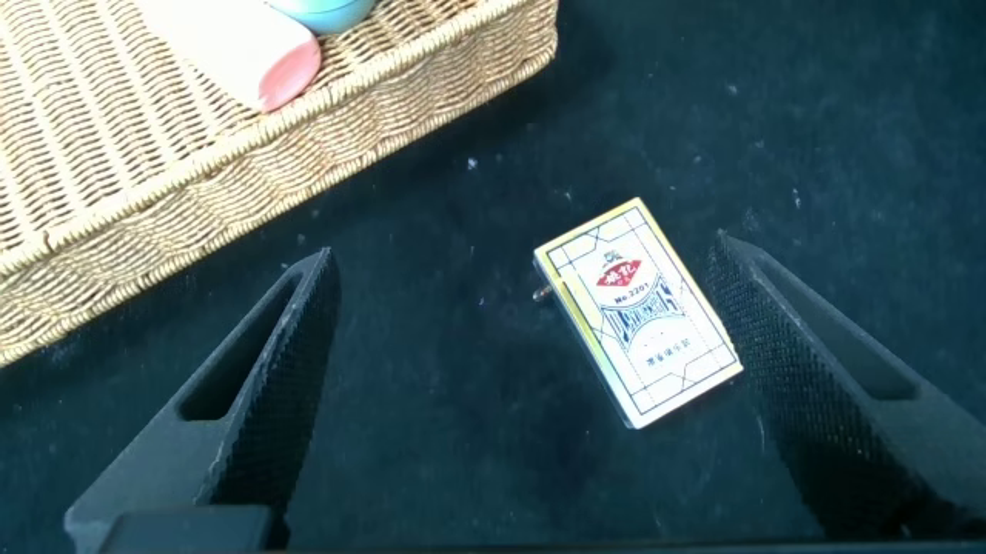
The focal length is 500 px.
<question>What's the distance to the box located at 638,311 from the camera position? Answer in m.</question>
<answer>0.237 m</answer>
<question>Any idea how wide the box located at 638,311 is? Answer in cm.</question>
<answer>6.1 cm</answer>
